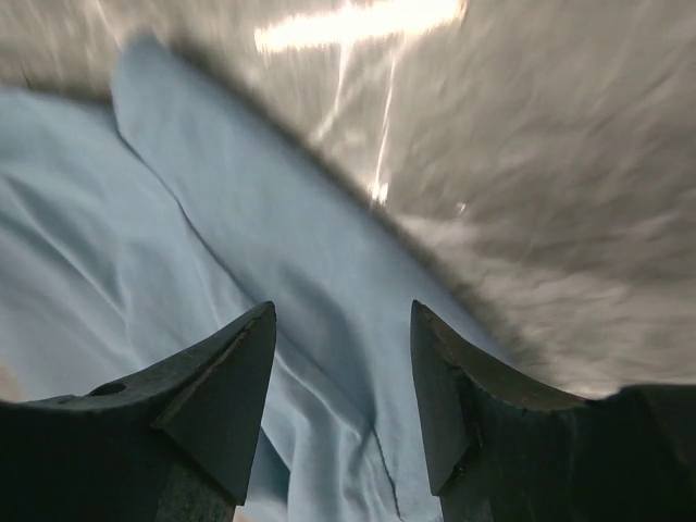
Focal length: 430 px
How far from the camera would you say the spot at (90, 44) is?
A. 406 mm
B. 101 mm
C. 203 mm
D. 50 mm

C

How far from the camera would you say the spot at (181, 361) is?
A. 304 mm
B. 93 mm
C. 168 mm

B

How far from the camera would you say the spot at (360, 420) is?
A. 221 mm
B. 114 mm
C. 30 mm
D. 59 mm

A

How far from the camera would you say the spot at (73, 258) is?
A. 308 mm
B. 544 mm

A

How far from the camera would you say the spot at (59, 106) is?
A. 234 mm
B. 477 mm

A

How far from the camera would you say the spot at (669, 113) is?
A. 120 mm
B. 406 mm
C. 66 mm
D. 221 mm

A

